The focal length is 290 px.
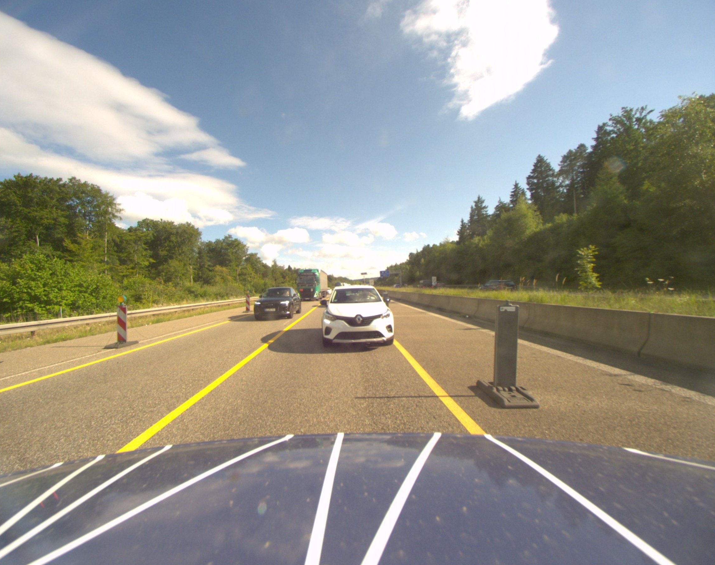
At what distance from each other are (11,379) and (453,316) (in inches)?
561

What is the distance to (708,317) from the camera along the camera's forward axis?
17.9 feet

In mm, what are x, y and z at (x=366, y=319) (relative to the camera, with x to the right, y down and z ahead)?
(182, 899, 6833)

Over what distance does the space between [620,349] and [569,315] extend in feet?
5.27

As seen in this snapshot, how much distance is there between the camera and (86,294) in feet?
59.1

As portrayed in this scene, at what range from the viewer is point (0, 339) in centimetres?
774

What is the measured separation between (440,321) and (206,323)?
446 inches

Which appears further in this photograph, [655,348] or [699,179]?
[699,179]

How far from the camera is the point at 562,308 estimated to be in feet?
26.5

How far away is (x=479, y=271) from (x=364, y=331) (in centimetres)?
5819

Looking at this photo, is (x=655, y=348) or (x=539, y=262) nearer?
(x=655, y=348)

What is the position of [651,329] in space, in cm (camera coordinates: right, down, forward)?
(539, 88, 560)

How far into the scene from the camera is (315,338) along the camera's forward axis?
9268 millimetres

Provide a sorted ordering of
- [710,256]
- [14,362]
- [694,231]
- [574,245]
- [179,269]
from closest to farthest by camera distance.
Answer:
[14,362], [710,256], [694,231], [574,245], [179,269]

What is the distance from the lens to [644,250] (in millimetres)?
28315

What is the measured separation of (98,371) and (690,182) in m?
37.0

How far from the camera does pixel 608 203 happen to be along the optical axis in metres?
33.1

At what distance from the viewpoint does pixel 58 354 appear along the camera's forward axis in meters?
7.66

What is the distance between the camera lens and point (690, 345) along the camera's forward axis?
5.04 m

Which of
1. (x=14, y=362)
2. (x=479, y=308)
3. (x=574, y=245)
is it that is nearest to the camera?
(x=14, y=362)

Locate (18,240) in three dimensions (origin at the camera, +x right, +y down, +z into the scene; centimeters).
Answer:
(-5559, -680, 4388)

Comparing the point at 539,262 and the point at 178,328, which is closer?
the point at 178,328

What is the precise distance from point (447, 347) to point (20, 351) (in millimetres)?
12389
